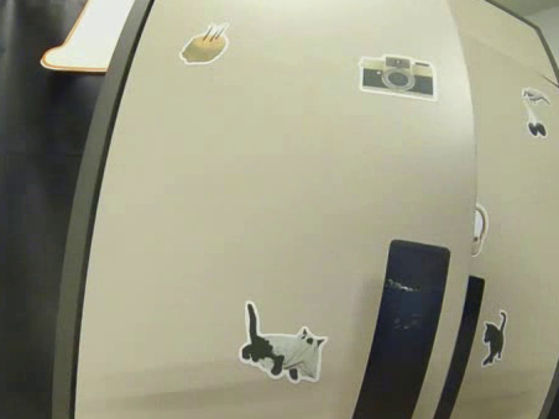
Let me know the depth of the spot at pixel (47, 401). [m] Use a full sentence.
The spot at pixel (47, 401) is at a depth of 0.521 m.
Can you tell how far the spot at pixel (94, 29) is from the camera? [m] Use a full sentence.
The spot at pixel (94, 29) has a depth from the camera of 0.628 m.
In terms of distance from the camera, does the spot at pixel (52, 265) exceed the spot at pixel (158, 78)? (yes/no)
yes
